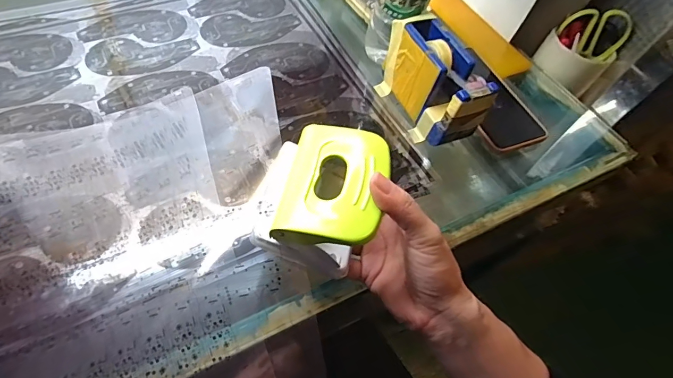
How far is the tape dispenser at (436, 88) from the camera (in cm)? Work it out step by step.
Edges: (392, 23), (476, 130)
True size ≈ 15.1 cm
Apparent size = √((476 − 392)² + (130 − 23)²) = 136 px
Focal length ≈ 390 px
Depth = focal length × true size ÷ apparent size = 390 × 15.1 ÷ 136 = 43.3 cm
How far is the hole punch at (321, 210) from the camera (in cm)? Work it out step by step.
Edges: (357, 129), (304, 266)
True size ≈ 11.2 cm
Apparent size = √((357 − 304)² + (266 − 129)²) = 147 px
Depth = focal length × true size ÷ apparent size = 390 × 11.2 ÷ 147 = 29.7 cm
